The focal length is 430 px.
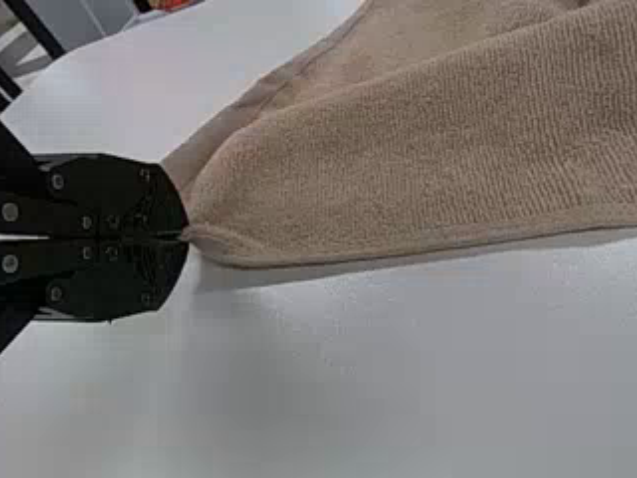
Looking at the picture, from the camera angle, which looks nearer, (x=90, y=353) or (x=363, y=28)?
(x=90, y=353)

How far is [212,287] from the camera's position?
202 millimetres

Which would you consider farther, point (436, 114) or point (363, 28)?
point (363, 28)

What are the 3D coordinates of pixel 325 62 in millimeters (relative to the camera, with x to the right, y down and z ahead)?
(5, -120, 293)

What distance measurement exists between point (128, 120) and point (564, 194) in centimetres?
33.2

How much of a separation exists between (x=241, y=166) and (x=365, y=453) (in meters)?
0.142

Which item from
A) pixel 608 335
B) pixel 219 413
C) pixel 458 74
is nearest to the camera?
pixel 608 335

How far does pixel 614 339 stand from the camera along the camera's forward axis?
0.415 ft

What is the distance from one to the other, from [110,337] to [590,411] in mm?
194

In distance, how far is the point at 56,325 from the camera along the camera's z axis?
22.5 centimetres

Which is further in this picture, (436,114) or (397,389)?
(436,114)

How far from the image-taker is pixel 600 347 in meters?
0.127

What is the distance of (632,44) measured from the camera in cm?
16.8

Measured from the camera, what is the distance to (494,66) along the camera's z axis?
0.185 m

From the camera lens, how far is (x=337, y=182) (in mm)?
202

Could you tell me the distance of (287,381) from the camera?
0.517 ft

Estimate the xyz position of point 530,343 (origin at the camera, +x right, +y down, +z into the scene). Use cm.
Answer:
(6.8, 3.3, 13.5)

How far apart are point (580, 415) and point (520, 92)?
0.129 meters

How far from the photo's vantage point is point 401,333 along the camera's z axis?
0.153 metres

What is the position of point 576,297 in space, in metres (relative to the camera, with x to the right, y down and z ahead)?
(0.085, 0.019, 0.138)

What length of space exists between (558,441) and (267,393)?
0.094 metres

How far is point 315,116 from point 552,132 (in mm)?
106

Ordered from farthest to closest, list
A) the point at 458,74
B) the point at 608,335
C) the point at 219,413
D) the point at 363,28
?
1. the point at 363,28
2. the point at 458,74
3. the point at 219,413
4. the point at 608,335
